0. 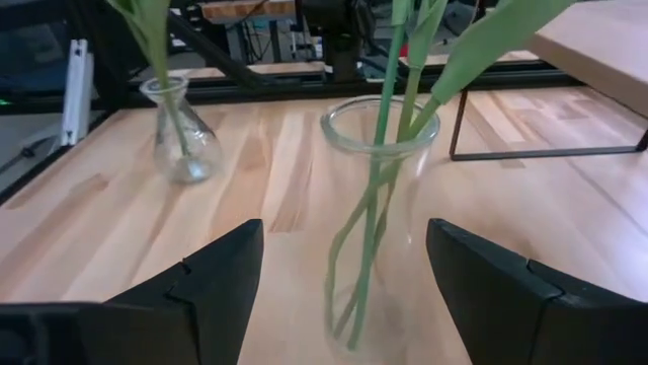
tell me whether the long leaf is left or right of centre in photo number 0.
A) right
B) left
A)
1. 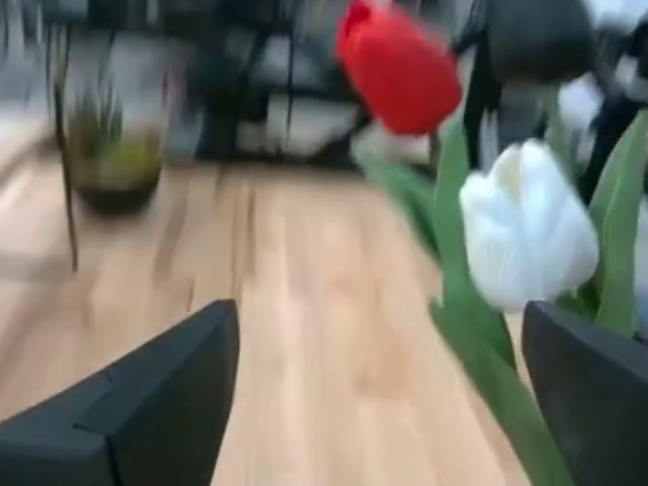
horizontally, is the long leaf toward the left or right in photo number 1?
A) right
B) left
A)
